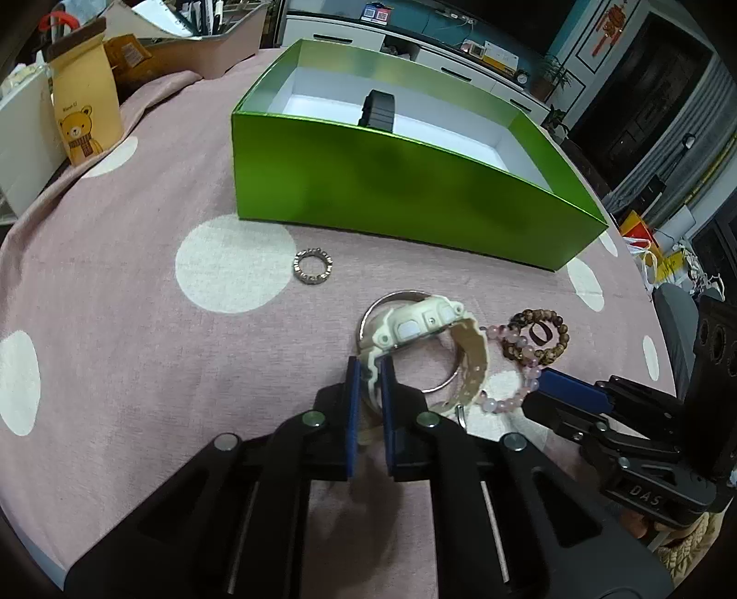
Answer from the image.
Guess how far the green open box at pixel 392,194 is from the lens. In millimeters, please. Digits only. 151
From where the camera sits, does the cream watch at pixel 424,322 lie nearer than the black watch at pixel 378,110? Yes
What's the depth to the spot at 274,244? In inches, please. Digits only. 6.2
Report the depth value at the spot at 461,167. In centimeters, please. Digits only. 13.3
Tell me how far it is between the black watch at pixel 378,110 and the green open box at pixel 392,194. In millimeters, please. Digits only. 90
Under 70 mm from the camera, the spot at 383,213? No
